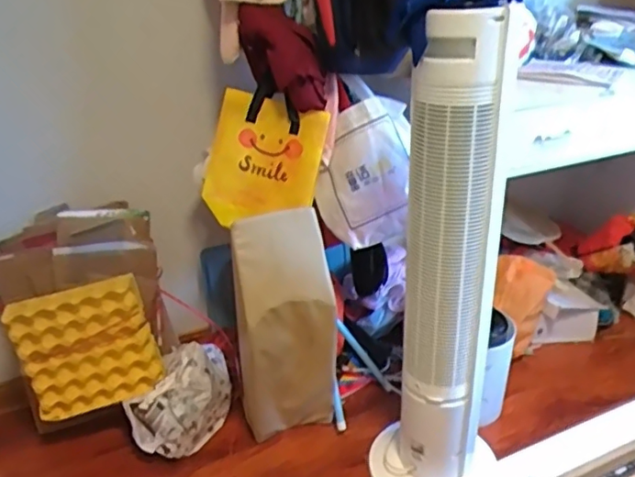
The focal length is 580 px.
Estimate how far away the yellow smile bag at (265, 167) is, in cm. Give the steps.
Opposite edges: (252, 94), (220, 225)
True span ≈ 30.3 cm
Span in the image = √((252 − 220)² + (225 − 94)²) = 135 px
Depth = focal length × true span ÷ span in the image = 580 × 30.3 ÷ 135 = 130.2 cm
